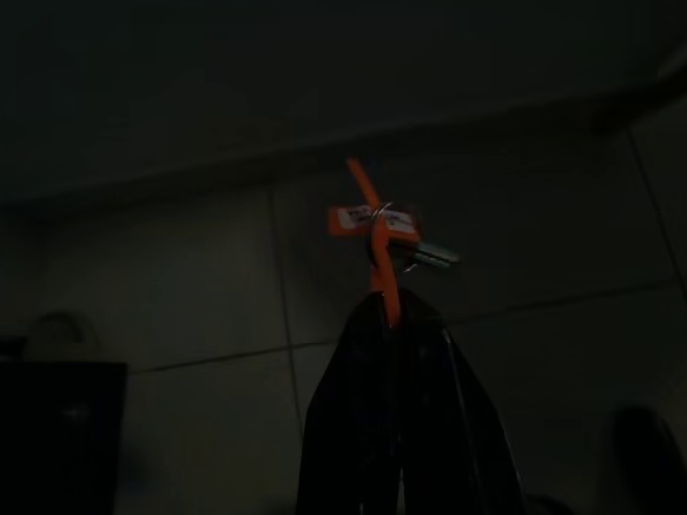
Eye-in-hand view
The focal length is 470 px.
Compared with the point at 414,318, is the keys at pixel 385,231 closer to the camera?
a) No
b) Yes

a) No

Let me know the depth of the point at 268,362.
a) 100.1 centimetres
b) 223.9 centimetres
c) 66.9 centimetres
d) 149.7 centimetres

c) 66.9 centimetres

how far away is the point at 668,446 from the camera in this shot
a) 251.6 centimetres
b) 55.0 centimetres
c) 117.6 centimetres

b) 55.0 centimetres

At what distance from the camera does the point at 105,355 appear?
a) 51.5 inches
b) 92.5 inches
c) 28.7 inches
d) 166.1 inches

c) 28.7 inches

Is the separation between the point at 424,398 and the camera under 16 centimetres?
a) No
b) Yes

b) Yes

